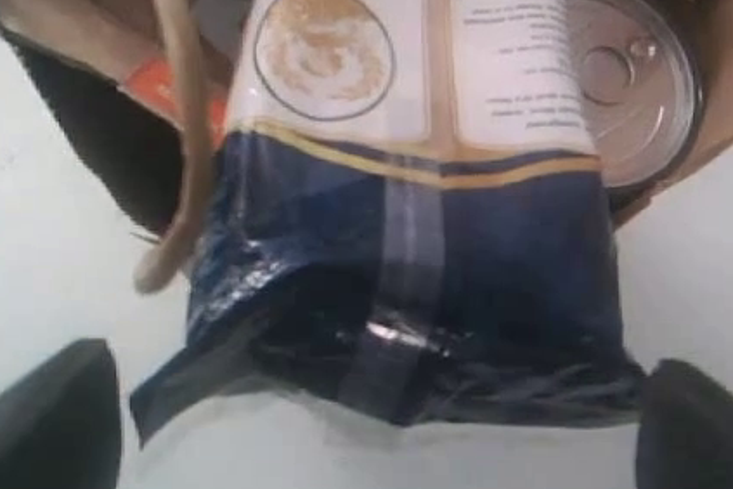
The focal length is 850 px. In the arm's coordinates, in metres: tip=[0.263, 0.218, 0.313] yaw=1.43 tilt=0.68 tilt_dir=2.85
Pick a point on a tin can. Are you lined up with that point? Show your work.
Tin can: pixel (628, 82)
Where the gripper would land, going straight down: (298, 461)
Error right in the image ≈ 0.065 m
Error up in the image ≈ 0.084 m
Image right, in the arm's axes = (cos(yaw), sin(yaw)) = (cos(1.43), sin(1.43)) = (0.140, 0.990)
Image up, in the arm's axes = (-sin(yaw), cos(yaw)) = (-0.990, 0.140)
Move = error right × image right + error up × image up = 0.065 × (0.140, 0.990) + 0.084 × (-0.990, 0.140) = (-0.074, 0.076) m
New position = tip + move = (0.263, 0.218) + (-0.074, 0.076) = (0.189, 0.294) m
Distance to move = √((-0.074)² + 0.076²) = 0.106 m
Lined up (within 0.02 m)? 0.106 ≥ 0.02, so no
